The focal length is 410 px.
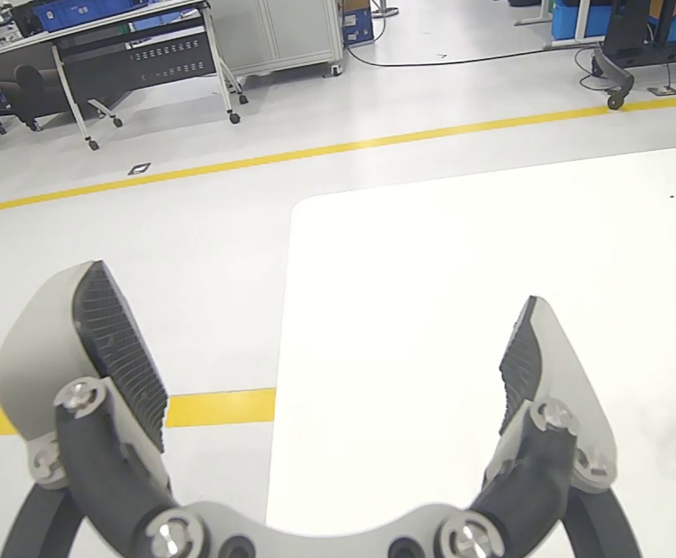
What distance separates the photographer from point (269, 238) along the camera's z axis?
1.758m

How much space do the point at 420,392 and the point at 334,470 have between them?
0.284 feet

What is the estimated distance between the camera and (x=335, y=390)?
12.69 inches

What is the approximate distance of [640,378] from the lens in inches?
11.42

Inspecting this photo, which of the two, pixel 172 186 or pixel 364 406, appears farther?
pixel 172 186

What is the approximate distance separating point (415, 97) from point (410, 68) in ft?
1.779

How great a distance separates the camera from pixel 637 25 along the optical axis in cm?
199.8

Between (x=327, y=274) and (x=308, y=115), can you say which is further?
(x=308, y=115)

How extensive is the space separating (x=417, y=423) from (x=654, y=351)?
0.190m

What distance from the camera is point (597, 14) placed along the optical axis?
2767mm

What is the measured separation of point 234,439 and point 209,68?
263.3 cm

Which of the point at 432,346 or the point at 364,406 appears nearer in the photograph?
the point at 364,406

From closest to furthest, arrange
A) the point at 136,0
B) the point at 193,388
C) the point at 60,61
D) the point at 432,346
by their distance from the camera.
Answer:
the point at 432,346 < the point at 193,388 < the point at 136,0 < the point at 60,61

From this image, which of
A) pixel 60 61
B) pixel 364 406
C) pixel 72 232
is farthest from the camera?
pixel 60 61

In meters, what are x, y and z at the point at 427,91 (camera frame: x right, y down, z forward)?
(0.593, -1.239, 2.652)

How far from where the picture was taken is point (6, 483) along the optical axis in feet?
3.643

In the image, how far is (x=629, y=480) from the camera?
247 mm

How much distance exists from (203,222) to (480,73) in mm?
2147

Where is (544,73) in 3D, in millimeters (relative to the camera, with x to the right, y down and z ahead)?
(1333, -1327, 2576)

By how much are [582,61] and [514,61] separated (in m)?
0.426

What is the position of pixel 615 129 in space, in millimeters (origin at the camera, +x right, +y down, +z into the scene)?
(1350, -727, 1932)

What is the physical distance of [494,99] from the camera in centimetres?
242.2

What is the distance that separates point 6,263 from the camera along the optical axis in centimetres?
193.7
